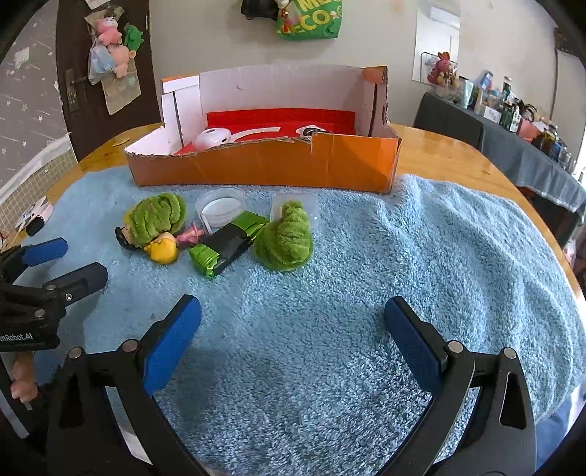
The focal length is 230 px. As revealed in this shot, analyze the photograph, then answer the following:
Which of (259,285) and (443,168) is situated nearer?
(259,285)

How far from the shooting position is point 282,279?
12.9 centimetres

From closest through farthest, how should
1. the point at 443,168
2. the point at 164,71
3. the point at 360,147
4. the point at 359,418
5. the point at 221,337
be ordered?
the point at 359,418 → the point at 221,337 → the point at 360,147 → the point at 443,168 → the point at 164,71

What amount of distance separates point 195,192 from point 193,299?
4.81 inches

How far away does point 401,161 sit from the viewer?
0.26 m

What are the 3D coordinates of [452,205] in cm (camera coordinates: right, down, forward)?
(15.6, -3.1, 17.7)

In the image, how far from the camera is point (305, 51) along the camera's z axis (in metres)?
0.93

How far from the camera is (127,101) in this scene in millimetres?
916

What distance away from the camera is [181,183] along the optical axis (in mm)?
201

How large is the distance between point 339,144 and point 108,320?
0.661 feet

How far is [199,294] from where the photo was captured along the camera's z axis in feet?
0.39

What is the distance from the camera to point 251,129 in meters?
0.32

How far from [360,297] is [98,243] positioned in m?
0.22

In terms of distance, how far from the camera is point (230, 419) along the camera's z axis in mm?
72

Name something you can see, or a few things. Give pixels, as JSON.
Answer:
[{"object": "dark brown door", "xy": [78, 45]}]

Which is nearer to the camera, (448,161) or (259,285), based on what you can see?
(259,285)

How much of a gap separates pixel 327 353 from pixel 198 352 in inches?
2.52

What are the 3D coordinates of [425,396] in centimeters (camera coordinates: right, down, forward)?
(6.4, 7.7, 7.4)
